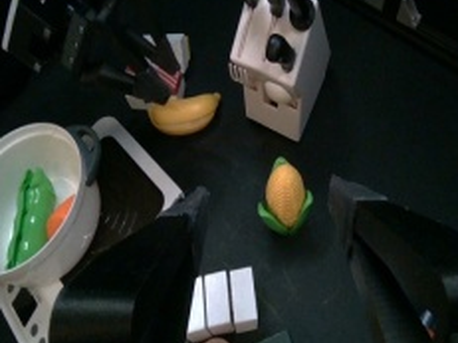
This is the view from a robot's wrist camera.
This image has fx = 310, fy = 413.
Prompt: Along its longest axis, how long is the banana? Reply in plain English.
Response: It's about 8.3 centimetres long.

Prompt: Which is nearer to the camera, would you say: the white knife block or the black table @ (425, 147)? Reply in plain English.
Response: It looks like the white knife block is nearer.

Prompt: Not the pixel distance, the real one: how far is the banana @ (183, 112) from the white knife block @ (252, 44)? Reply in plain English.
Response: roughly 12.6 centimetres

Prompt: Give the 3D distance separating the black table and the corn @ (286, 199). Reply in plain English.
Response: It's about 19.5 centimetres.

